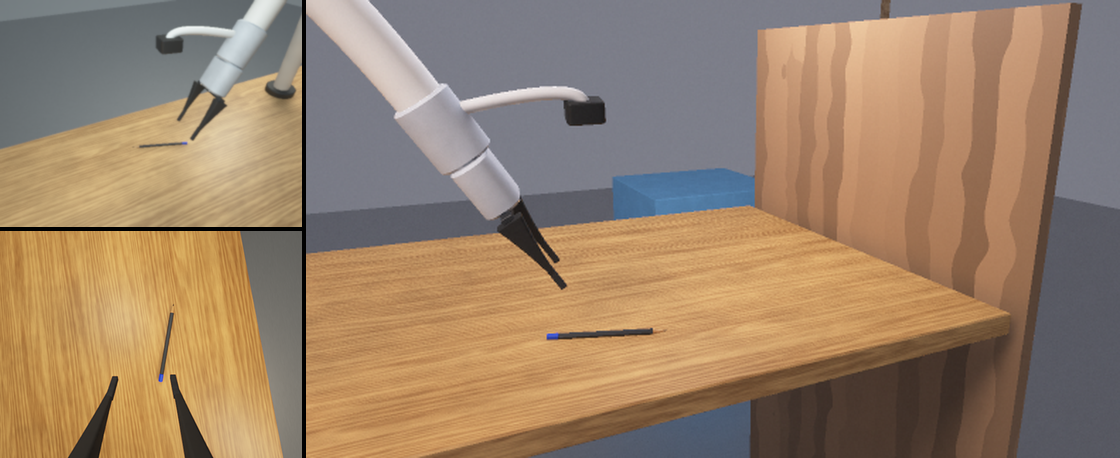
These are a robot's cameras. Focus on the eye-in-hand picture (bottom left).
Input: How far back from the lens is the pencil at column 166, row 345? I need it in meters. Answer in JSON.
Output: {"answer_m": 0.242}
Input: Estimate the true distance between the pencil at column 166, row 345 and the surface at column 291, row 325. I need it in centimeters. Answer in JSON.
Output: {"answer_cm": 111.3}
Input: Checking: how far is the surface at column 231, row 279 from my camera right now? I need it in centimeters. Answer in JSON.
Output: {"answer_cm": 24.0}
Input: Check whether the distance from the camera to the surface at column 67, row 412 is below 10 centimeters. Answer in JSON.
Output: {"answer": false}
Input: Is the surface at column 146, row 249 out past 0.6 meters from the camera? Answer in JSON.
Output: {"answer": false}
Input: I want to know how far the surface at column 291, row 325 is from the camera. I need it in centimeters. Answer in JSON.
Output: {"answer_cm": 89.9}
